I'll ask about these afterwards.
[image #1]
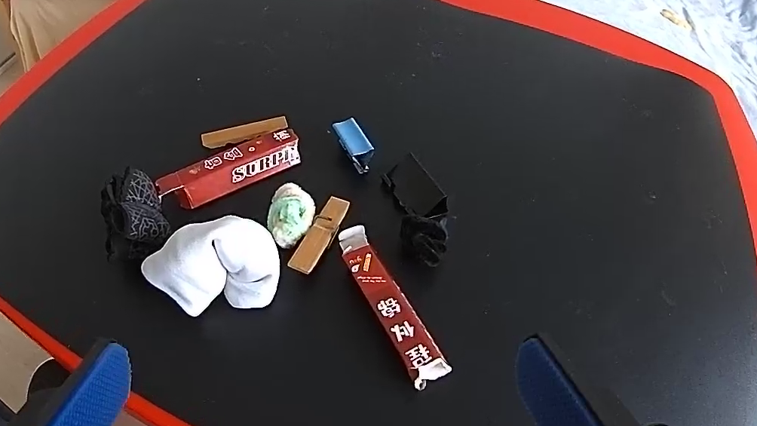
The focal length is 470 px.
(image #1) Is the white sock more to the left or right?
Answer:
Left.
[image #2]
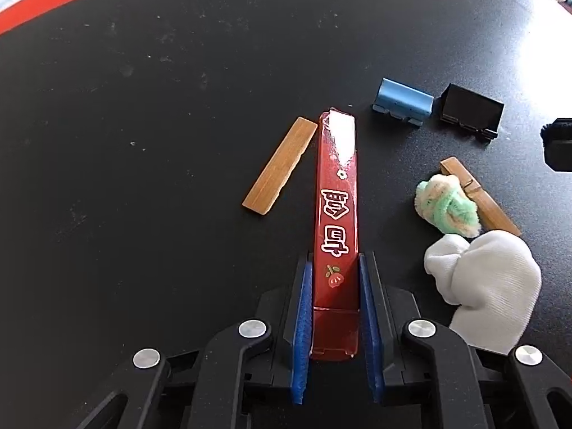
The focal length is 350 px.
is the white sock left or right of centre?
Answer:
Right.
